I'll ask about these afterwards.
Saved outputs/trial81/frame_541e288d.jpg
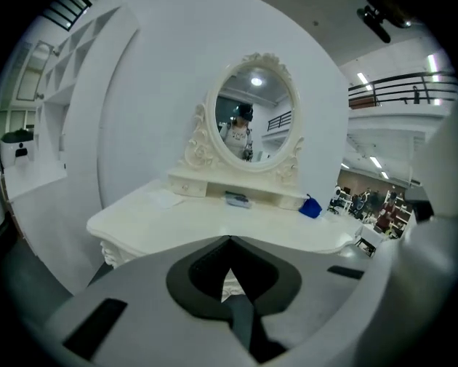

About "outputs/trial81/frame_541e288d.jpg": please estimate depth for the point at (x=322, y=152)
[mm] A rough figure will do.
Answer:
639
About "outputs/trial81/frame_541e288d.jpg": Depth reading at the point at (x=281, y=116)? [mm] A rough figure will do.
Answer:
550
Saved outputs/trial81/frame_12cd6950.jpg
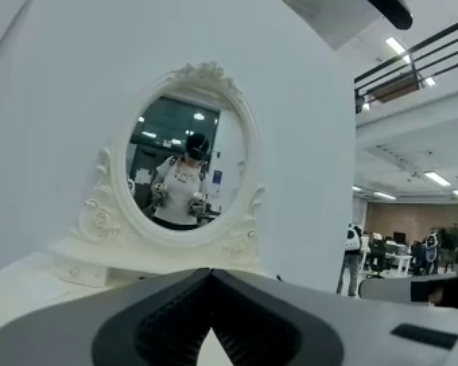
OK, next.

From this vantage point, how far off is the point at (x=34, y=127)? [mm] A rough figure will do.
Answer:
539
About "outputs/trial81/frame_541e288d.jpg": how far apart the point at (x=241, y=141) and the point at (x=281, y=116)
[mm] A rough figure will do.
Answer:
297
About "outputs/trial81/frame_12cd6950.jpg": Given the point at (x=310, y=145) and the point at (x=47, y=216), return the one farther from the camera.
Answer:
point at (x=310, y=145)
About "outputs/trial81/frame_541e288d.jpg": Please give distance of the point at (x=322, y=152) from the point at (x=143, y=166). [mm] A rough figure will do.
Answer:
1169
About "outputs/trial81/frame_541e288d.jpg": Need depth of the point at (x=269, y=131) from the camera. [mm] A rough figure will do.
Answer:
566
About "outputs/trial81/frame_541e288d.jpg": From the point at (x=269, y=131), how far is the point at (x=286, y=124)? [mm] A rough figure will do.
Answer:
125
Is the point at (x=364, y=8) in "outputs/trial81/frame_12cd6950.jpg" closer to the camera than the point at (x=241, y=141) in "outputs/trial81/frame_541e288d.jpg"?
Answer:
No.
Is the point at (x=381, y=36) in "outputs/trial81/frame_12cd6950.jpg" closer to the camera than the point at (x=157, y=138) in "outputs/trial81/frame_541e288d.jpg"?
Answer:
No.
